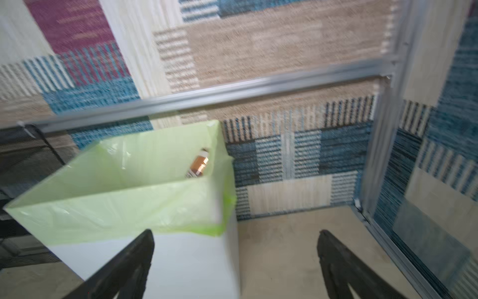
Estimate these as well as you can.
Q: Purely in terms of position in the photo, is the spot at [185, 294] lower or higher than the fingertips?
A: lower
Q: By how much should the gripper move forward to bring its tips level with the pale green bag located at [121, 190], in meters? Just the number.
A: 0.105
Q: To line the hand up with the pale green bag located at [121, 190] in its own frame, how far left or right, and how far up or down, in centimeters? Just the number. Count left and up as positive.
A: [+14.1, -5.2]
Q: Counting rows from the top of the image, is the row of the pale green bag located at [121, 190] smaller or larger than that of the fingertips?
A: smaller
